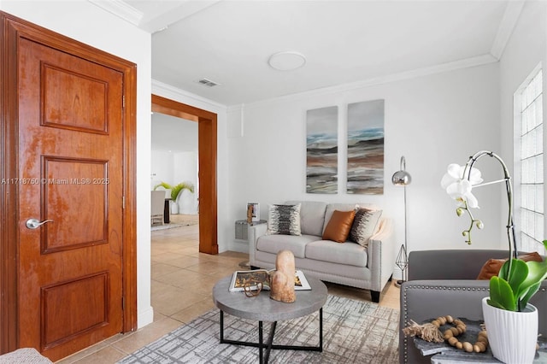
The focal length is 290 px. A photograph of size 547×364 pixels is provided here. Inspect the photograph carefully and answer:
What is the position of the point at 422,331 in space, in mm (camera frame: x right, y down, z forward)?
(560, 563, 1071)

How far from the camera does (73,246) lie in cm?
200

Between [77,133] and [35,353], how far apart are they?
55.2 inches

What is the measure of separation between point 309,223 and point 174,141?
254 inches

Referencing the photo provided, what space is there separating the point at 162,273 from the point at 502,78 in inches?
180

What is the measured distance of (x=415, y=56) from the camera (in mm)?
3096

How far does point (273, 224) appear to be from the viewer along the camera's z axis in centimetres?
387

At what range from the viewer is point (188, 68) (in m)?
3.38

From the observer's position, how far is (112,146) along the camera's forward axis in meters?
2.22

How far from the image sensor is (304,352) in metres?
2.02

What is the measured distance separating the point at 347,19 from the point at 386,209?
7.59ft

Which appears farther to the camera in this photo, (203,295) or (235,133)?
(235,133)

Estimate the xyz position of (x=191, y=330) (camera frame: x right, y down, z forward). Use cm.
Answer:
(-67, 121, 233)

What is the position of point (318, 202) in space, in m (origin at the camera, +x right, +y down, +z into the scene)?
(0.63, 0.30, 4.04)

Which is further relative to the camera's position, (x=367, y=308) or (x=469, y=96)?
(x=469, y=96)

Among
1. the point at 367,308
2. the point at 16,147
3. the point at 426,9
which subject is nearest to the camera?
the point at 16,147

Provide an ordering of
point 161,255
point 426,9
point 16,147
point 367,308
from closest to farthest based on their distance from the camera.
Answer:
point 16,147 → point 426,9 → point 367,308 → point 161,255

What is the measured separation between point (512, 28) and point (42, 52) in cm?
360

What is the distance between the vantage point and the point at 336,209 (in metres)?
3.79

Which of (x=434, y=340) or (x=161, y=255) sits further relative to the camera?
(x=161, y=255)

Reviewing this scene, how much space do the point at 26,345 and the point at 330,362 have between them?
6.30 feet

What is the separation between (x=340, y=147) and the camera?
4.04 metres

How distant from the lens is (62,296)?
1937 millimetres
